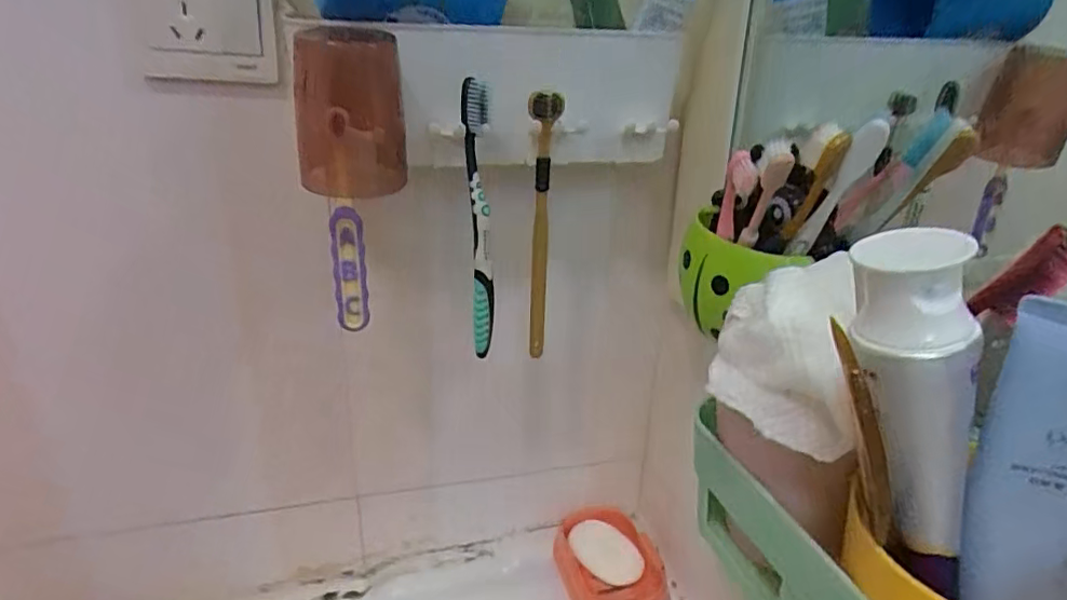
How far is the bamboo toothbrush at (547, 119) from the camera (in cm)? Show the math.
Opposite edges: (542, 91), (542, 354)
Real size parallel to the image plane ≈ 17.8 cm
Apparent size = 354 - 91 = 263 px
Focal length ≈ 630 px
Distance = focal length × real size / apparent size = 630 × 17.8 / 263 = 42.6 cm
